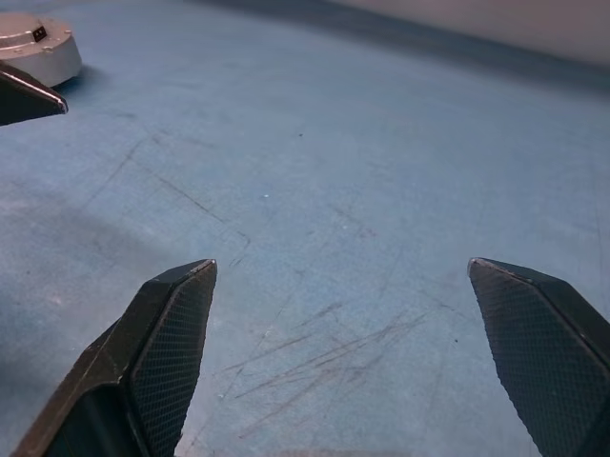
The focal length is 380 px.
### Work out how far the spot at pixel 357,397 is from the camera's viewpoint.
From the lens, the spot at pixel 357,397 is about 6.0 inches away.

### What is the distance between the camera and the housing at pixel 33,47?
In camera coordinates, the housing at pixel 33,47 has a depth of 11.3 inches.

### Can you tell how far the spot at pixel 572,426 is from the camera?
Relative to the camera, the spot at pixel 572,426 sits at a depth of 2.6 inches.

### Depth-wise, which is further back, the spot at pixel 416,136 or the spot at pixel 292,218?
When the spot at pixel 416,136 and the spot at pixel 292,218 are compared by camera distance, the farther is the spot at pixel 416,136.

